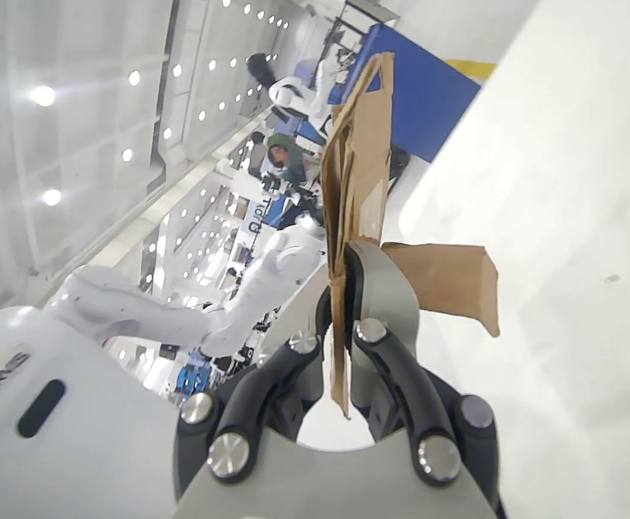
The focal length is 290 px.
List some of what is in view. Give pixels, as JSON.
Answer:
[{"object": "carton", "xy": [359, 152]}]

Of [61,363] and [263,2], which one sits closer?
[61,363]

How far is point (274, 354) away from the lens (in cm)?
8.4

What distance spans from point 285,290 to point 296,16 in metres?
7.419

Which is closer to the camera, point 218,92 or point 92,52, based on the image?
point 92,52

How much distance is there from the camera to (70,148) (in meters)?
3.796

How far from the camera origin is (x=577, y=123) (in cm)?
33.4

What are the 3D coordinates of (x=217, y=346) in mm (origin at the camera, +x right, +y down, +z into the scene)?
(-211, 195, 641)

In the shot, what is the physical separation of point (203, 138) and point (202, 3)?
92.80 inches

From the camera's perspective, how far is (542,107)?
1.304 feet

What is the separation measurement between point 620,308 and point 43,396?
59.4 centimetres

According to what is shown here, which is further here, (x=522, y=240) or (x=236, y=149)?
(x=236, y=149)

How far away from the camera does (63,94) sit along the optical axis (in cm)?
341.6

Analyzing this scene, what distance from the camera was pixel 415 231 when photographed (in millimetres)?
612

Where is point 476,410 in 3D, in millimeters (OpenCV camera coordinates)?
(40, 37, 66)

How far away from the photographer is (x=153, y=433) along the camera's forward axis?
1.221 feet

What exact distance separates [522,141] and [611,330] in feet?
1.021

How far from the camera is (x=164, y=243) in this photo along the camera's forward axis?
5.668 m
